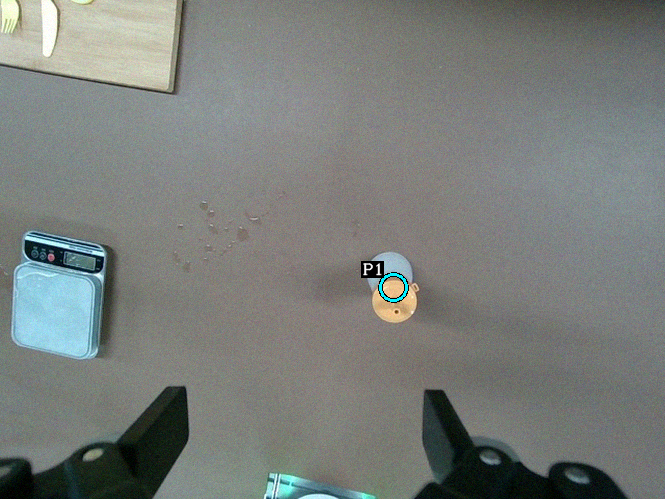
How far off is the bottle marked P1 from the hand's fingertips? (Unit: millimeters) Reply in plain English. Around 321 mm, I'd say.
